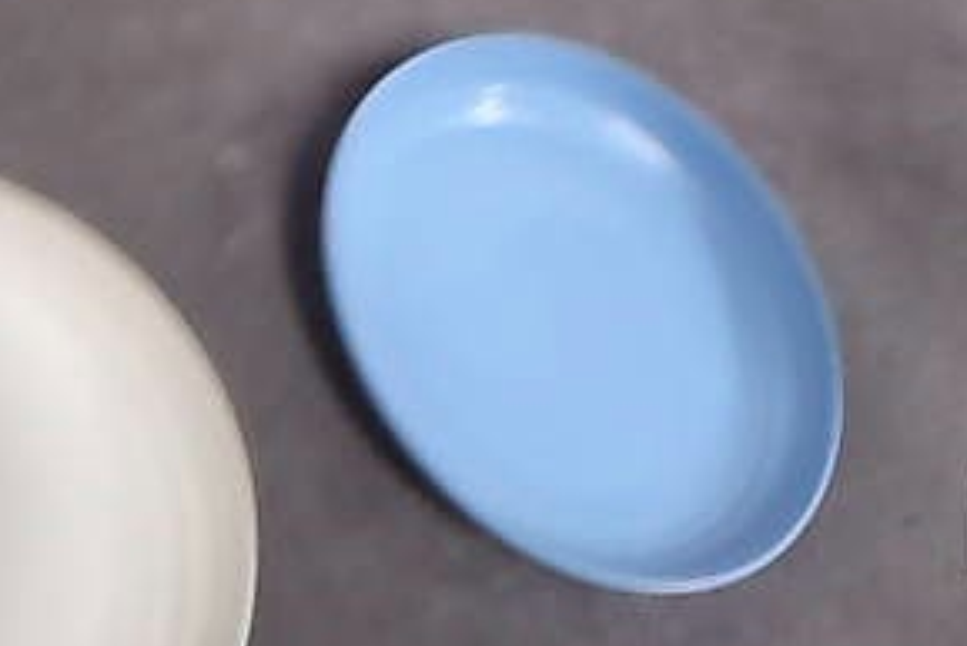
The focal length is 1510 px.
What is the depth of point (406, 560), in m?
0.444
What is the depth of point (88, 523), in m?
0.405
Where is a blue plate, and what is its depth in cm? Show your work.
Position in the image: (583, 323)
Endpoints: (449, 44), (718, 583)
Size in pixels = √((718 - 449)² + (583 - 44)²) = 602 px
Actual size ≈ 19.7 cm
Distance from the camera = focal length · actual size / size in pixels = 1510 · 19.7 / 602 = 49.4 cm
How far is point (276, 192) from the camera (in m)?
0.490
